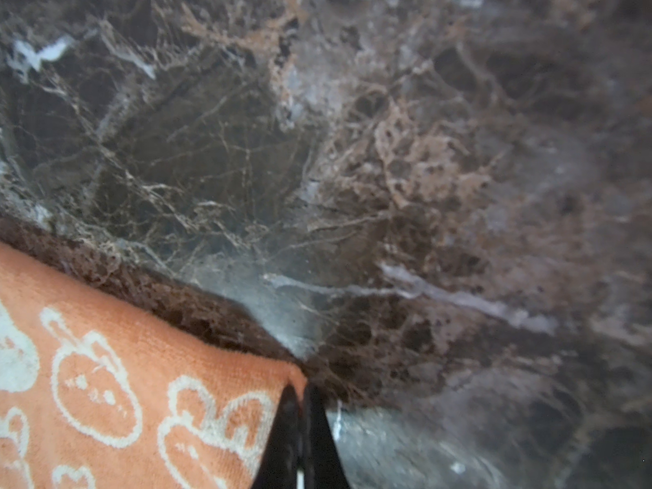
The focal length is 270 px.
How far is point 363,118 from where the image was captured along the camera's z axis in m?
0.076

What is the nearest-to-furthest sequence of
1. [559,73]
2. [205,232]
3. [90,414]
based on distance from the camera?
[559,73], [205,232], [90,414]

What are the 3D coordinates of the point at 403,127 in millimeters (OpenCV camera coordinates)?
(20, -29, 75)

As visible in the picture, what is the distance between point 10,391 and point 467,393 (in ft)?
0.667

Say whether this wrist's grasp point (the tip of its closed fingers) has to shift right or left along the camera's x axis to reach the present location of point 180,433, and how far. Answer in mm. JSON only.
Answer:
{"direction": "left", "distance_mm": 47}

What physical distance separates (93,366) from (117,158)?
0.268 ft

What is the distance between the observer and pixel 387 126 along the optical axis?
0.075m

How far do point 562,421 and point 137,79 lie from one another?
6.32 inches

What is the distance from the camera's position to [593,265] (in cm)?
7.5

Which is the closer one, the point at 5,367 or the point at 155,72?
the point at 155,72

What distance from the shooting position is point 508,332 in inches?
3.21

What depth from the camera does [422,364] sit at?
0.088 metres

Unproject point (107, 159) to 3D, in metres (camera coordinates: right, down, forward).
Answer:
(-0.080, -0.029, 0.092)

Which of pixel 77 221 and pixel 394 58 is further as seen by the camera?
pixel 77 221

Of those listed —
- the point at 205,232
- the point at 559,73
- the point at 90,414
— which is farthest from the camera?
the point at 90,414

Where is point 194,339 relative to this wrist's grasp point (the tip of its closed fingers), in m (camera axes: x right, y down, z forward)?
(-0.039, -0.017, 0.006)

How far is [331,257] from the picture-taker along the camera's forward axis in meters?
0.085

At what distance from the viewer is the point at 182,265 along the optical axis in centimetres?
9.5

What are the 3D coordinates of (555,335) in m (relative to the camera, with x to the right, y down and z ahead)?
(0.061, 0.023, 0.080)

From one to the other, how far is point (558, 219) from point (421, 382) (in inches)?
2.20

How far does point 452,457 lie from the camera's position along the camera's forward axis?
0.093 metres

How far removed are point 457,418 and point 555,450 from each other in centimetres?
2.6

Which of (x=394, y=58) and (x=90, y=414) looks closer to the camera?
(x=394, y=58)

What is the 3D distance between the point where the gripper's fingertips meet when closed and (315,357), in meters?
0.016

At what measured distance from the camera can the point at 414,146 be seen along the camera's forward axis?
0.247 feet

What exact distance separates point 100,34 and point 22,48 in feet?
0.119

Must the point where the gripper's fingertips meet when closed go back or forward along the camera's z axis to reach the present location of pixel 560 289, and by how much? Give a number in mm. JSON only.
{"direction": "back", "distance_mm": 17}
